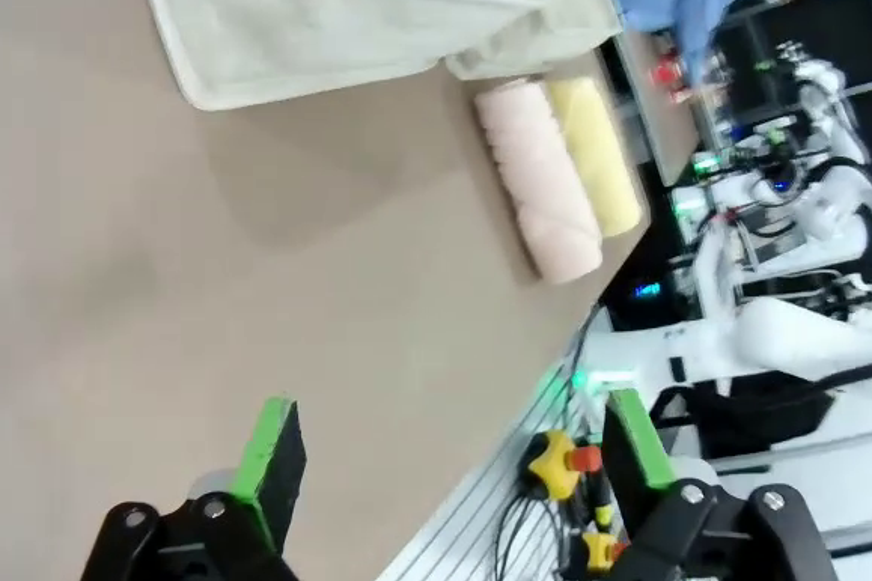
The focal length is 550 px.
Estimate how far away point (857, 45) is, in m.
3.172
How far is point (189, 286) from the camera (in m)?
0.270
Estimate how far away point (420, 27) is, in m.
0.333
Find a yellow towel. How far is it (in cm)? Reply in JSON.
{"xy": [577, 98], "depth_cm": 65.8}
